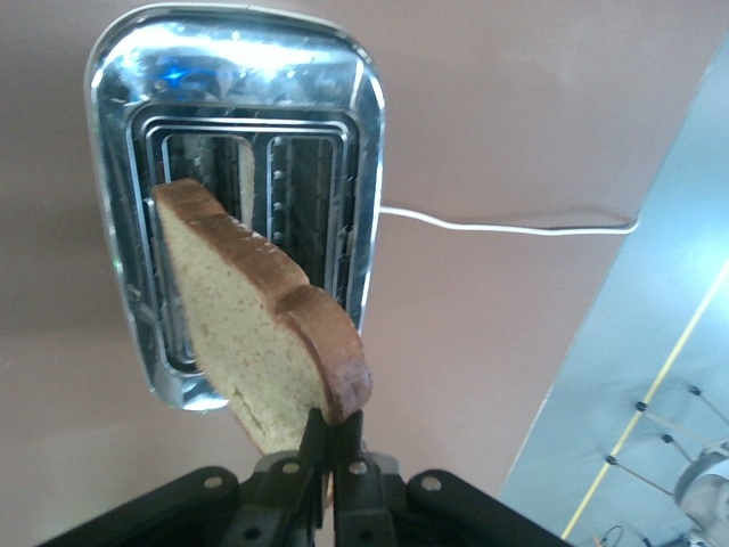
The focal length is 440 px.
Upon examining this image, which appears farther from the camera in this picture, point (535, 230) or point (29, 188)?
point (535, 230)

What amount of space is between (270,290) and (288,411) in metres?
0.05

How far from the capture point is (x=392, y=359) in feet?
2.02

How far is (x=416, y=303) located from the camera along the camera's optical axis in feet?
1.90

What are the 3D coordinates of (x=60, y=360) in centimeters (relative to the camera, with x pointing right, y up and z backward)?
(-31.0, -8.6, -44.1)

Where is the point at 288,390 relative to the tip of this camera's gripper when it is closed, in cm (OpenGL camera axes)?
(-1.8, 1.7, 0.0)

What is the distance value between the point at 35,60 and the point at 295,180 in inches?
9.13

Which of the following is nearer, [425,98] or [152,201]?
[152,201]

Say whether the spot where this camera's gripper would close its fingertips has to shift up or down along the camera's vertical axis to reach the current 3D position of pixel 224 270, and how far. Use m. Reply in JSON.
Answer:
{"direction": "up", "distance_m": 0.062}

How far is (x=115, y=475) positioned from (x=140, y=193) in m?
0.47

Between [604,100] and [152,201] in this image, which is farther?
[604,100]

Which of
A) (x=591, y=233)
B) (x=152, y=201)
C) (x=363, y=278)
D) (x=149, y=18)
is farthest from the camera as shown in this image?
(x=591, y=233)

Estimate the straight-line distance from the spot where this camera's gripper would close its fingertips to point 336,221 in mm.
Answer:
151

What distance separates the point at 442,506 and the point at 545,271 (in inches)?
23.30

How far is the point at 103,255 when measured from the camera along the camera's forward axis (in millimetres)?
408

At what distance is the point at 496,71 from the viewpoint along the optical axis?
463 millimetres

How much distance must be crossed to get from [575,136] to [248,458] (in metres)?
0.60

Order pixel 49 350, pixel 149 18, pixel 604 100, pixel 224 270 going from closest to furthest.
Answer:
pixel 224 270 → pixel 149 18 → pixel 49 350 → pixel 604 100

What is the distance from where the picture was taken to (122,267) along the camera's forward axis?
24.4 cm

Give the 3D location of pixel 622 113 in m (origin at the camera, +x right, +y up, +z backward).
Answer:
(0.321, 0.204, -0.550)

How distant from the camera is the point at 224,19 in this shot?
0.676 ft

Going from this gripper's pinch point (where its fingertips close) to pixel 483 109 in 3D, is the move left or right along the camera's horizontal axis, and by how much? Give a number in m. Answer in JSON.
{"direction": "right", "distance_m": 0.138}

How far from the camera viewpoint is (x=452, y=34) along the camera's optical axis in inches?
16.86

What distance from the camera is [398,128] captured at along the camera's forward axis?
0.46 m

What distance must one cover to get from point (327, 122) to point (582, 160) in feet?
1.46

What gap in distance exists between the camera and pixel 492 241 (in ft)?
1.89

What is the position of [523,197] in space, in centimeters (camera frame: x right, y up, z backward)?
(19.8, 9.9, -55.9)
